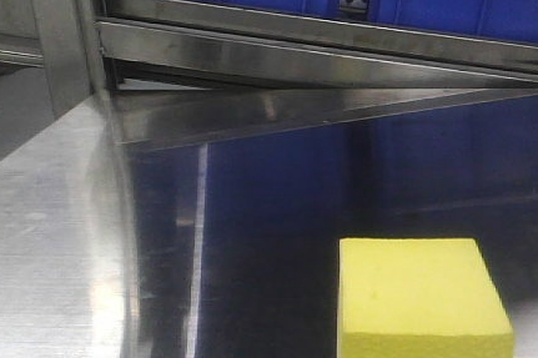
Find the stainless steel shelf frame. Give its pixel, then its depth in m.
(164, 74), 0.767 m
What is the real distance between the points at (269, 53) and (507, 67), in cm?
28.0
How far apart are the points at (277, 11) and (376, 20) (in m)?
0.120
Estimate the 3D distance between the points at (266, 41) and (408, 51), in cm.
16.7
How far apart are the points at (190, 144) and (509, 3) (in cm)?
42.8
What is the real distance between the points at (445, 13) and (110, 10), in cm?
39.4
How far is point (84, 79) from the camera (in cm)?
69.4
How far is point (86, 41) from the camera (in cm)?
68.3
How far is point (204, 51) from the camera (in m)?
0.685
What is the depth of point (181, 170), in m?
0.832
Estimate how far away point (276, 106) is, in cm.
71.0
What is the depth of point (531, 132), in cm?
78.2
